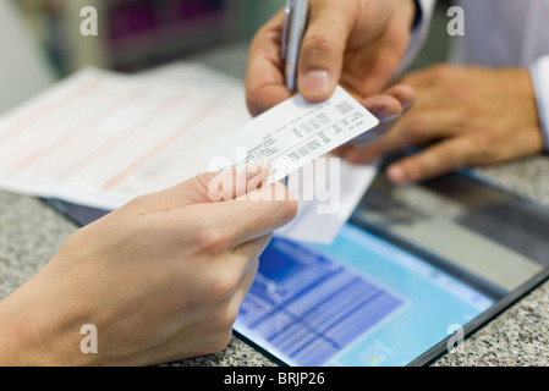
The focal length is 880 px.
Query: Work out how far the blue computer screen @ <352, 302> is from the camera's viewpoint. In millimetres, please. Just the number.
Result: 432
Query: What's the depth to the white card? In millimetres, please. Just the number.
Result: 415
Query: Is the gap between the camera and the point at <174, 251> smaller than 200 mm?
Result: No.
